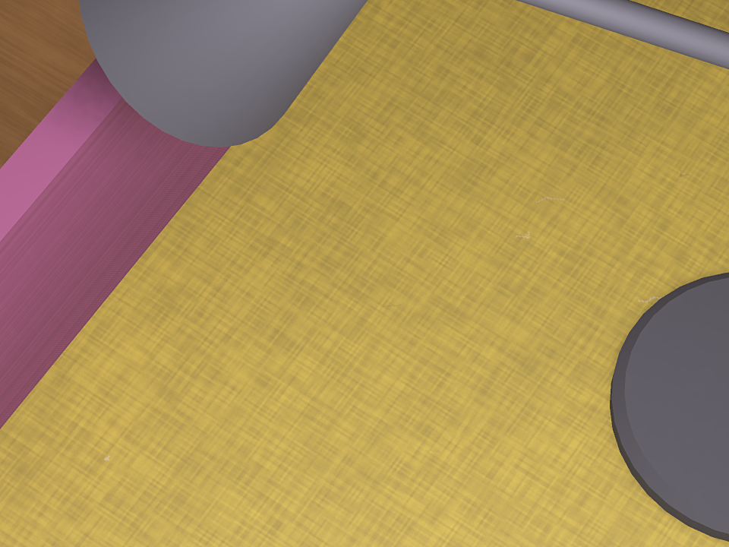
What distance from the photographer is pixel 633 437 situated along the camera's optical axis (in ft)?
3.513

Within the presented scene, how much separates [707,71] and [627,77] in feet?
0.125

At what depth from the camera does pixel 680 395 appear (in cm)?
108.0

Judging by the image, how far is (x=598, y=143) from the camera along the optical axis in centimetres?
115.9

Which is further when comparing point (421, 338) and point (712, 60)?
point (421, 338)

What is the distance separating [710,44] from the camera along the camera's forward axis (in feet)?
2.781

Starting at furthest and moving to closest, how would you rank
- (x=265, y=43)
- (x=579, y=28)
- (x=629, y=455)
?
(x=579, y=28) → (x=629, y=455) → (x=265, y=43)

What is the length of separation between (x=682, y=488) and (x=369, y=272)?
174 millimetres

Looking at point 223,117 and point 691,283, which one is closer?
point 223,117

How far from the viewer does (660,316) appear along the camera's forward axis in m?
1.098

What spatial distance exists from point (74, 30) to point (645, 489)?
1100 mm

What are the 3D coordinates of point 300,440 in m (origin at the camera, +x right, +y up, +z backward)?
(-0.028, -0.072, -1.086)

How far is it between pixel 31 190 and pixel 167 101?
0.136 m

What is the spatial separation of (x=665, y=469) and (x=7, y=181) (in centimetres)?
30.5

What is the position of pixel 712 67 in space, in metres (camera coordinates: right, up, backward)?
(0.164, 0.097, -1.180)

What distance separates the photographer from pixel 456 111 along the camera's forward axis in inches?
45.87

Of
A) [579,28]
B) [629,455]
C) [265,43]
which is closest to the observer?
[265,43]

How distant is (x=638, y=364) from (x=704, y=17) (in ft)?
0.649

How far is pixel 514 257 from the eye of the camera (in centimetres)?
113.0

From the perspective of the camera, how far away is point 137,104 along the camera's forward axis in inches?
34.27

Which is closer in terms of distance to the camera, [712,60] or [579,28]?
[712,60]

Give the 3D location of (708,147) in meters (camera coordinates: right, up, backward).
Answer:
(0.159, 0.059, -1.159)

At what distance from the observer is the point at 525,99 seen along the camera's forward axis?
1.169 meters
